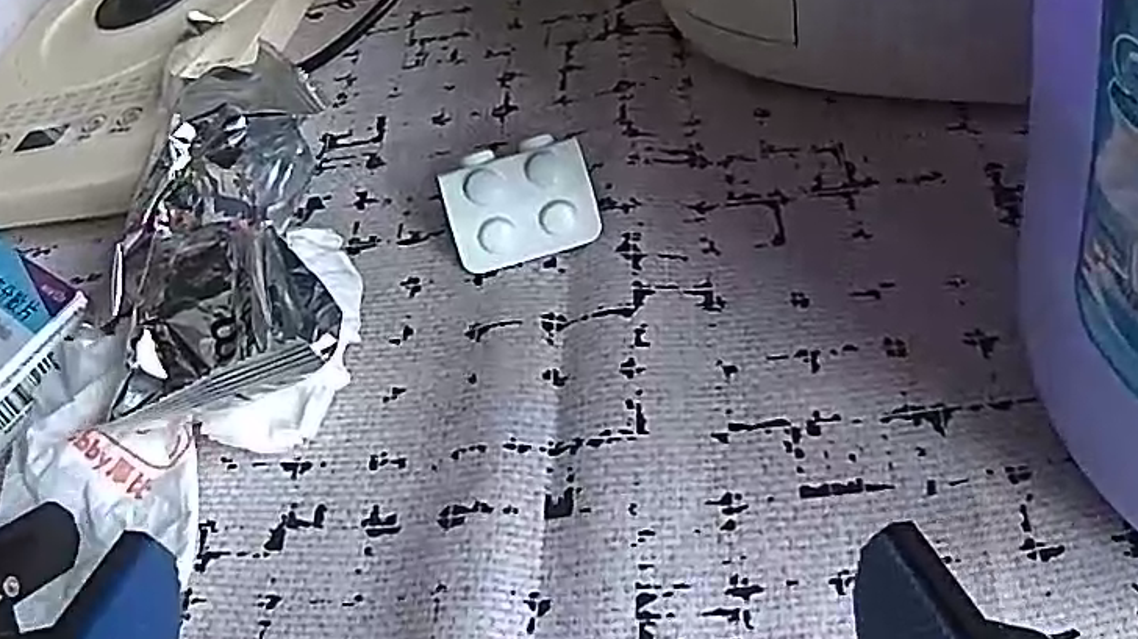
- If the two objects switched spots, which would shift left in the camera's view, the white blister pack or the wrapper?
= the white blister pack
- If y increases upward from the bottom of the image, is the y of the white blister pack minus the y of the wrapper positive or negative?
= positive
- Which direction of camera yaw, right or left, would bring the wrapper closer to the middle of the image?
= left
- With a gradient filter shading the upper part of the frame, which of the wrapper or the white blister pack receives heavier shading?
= the white blister pack
